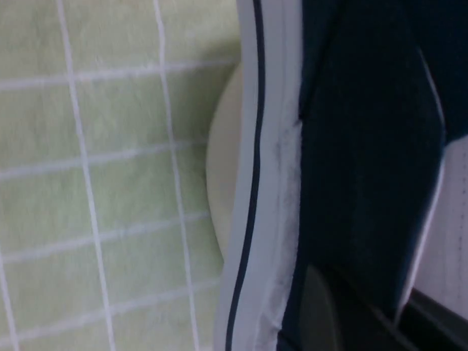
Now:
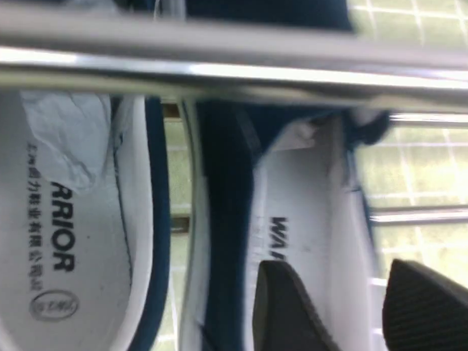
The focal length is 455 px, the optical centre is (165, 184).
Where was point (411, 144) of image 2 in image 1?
out of view
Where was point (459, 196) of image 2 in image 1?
out of view
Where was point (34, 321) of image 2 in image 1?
out of view
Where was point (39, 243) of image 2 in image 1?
out of view
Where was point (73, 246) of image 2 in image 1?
out of view
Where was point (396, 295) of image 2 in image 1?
on the gripper
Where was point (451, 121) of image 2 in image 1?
out of view
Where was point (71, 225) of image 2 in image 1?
out of view
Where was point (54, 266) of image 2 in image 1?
out of view
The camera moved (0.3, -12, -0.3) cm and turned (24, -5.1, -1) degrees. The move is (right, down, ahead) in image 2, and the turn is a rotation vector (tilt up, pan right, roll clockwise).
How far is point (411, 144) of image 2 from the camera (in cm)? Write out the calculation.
Match in image 1: out of view, so can't triangulate
Depth by eye ≈ 35.4 cm
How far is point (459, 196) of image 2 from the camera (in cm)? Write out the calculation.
Match in image 1: out of view, so can't triangulate
Depth by eye ≈ 35.3 cm
